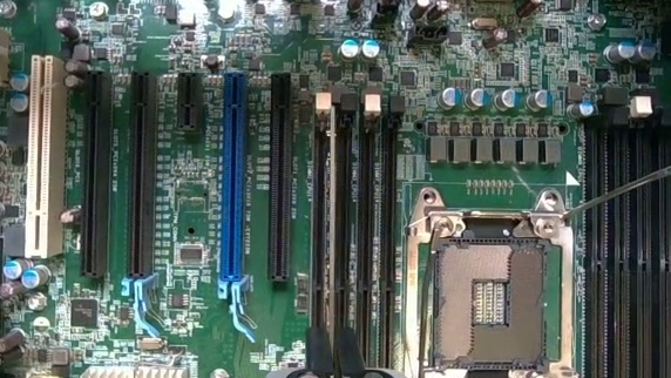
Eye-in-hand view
Tell me the width of the bare CPU socket in the real world.
A: 141 mm
B: 83 mm
C: 49 mm
Answer: C: 49 mm
